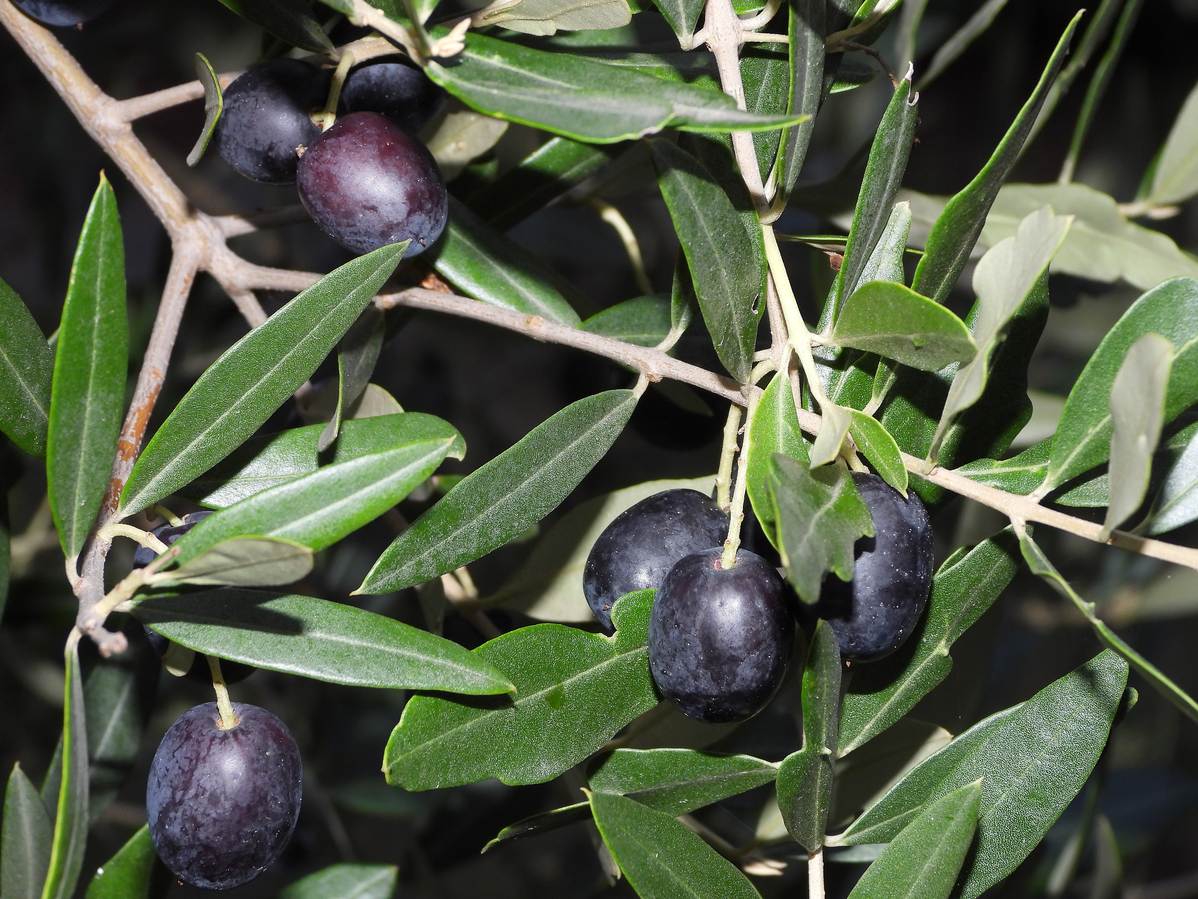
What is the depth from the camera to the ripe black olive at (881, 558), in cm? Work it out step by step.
Edges: (914, 491), (851, 661)
Actual span parallel to the image plane ≈ 2.4 cm
Span in pixels = √((914 − 851)² + (661 − 491)²) = 181 px
Focal length ≈ 5020 px
Distance from the camera = focal length × actual span / span in pixels = 5020 × 2.4 / 181 = 66.6 cm
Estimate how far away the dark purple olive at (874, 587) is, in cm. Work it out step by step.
Edges: (914, 492), (850, 661)
Actual span parallel to the image plane ≈ 2.4 cm
Span in pixels = √((914 − 850)² + (661 − 492)²) = 181 px
Distance from the camera = focal length × actual span / span in pixels = 5020 × 2.4 / 181 = 66.6 cm
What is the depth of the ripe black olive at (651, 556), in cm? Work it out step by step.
Edges: (585, 597), (711, 498)
Actual span parallel to the image plane ≈ 2.1 cm
Span in pixels = √((711 − 585)² + (597 − 498)²) = 160 px
Distance from the camera = focal length × actual span / span in pixels = 5020 × 2.1 / 160 = 65.9 cm
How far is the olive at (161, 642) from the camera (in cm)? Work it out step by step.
Edges: (161, 524), (208, 682)
Actual span parallel to the image plane ≈ 2.1 cm
Span in pixels = √((208 − 161)² + (682 − 524)²) = 165 px
Distance from the camera = focal length × actual span / span in pixels = 5020 × 2.1 / 165 = 63.9 cm
